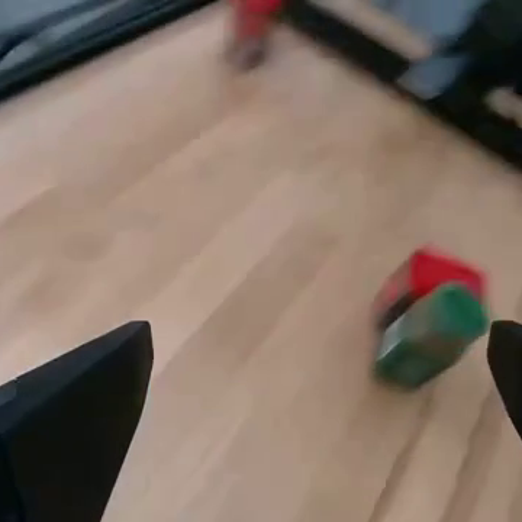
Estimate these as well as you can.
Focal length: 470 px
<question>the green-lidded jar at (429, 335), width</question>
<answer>approximately 5.0 cm</answer>
